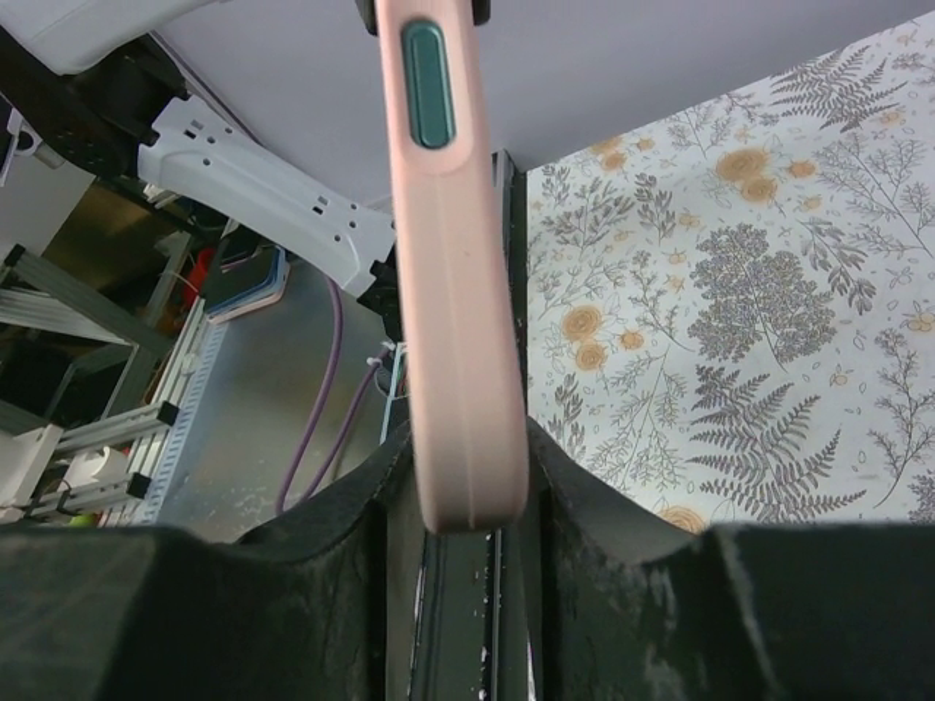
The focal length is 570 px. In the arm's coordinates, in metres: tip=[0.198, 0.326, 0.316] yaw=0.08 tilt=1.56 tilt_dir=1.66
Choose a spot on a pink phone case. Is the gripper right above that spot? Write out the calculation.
Pink phone case: pixel (465, 390)
Going straight down, the gripper lands at: (684, 656)
Gap right in the image ≈ 0.038 m, ignoring height (the point only appears left of the landing spot because of the viewpoint)
Gap up in the image ≈ -0.046 m, ignoring height (the point only appears above the landing spot because of the viewpoint)
Image right, in the arm's axes = (cos(yaw), sin(yaw)) = (cos(0.08), sin(0.08)) = (0.997, 0.080)
Image up, in the arm's axes = (-sin(yaw), cos(yaw)) = (-0.080, 0.997)
Move = gap right * image right + gap up * image up = 0.038 * (0.997, 0.080) + (-0.046) * (-0.080, 0.997) = (0.042, -0.043) m
Target = tip + move = (0.198, 0.326) + (0.042, -0.043) = (0.240, 0.283) m
Distance to move = sqrt(0.042^2 + (-0.043)^2) = 0.060 m
Lined up (within 0.02 m)? 0.060 >= 0.02, so no
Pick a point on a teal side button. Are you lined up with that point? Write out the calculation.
Teal side button: pixel (424, 40)
Going straight down, the gripper lands at: (684, 656)
Gap right in the image ≈ 0.041 m, ignoring height (the point only appears left of the landing spot because of the viewpoint)
Gap up in the image ≈ -0.009 m, ignoring height (the point only appears above the landing spot because of the viewpoint)
Image right, in the arm's axes = (cos(yaw), sin(yaw)) = (cos(0.08), sin(0.08)) = (0.997, 0.080)
Image up, in the arm's axes = (-sin(yaw), cos(yaw)) = (-0.080, 0.997)
Move = gap right * image right + gap up * image up = 0.041 * (0.997, 0.080) + (-0.009) * (-0.080, 0.997) = (0.042, -0.006) m
Target = tip + move = (0.198, 0.326) + (0.042, -0.006) = (0.240, 0.320) m
Distance to move = sqrt(0.042^2 + (-0.006)^2) = 0.042 m
Lined up (within 0.02 m)? 0.042 >= 0.02, so no
